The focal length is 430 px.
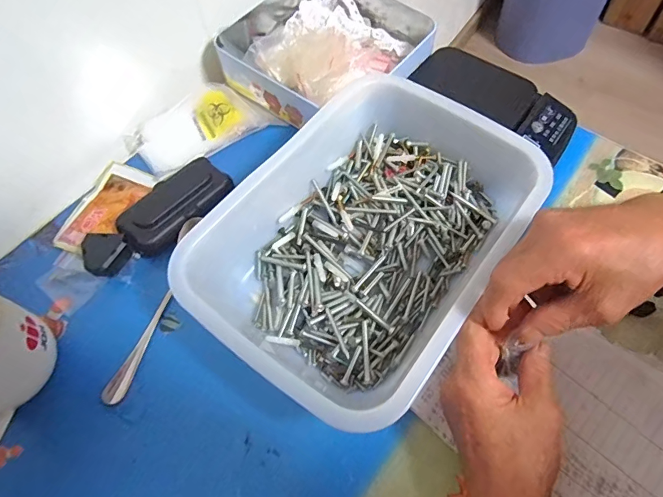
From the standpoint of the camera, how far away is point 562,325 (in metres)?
0.28

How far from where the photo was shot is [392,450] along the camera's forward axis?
327 millimetres

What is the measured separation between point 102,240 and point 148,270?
45mm

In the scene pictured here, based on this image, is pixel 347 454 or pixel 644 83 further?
pixel 644 83

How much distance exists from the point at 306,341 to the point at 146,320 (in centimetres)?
14.3

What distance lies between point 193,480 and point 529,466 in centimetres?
23.9

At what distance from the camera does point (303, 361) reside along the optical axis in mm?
355

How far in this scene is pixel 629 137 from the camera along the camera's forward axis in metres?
1.15

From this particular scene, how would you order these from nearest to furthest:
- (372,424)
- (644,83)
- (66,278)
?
(372,424) < (66,278) < (644,83)

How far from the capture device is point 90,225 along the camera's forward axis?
417 millimetres

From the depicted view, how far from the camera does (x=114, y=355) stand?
0.38m

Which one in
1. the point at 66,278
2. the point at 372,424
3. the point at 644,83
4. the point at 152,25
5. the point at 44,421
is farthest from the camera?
the point at 644,83

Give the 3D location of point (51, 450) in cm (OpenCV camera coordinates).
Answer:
(-21.1, 15.4, 34.6)

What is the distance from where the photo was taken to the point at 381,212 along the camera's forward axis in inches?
16.23

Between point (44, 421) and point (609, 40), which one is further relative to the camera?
point (609, 40)

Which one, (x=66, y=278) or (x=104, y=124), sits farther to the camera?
(x=104, y=124)

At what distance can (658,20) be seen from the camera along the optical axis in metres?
1.19

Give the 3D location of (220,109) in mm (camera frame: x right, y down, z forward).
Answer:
(-113, -143, 455)

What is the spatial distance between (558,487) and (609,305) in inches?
5.75

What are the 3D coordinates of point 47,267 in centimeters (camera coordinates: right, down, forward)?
(-25.7, 1.7, 41.5)

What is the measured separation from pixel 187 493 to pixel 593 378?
325 mm

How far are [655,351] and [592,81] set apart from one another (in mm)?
1118

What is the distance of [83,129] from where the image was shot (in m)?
0.45
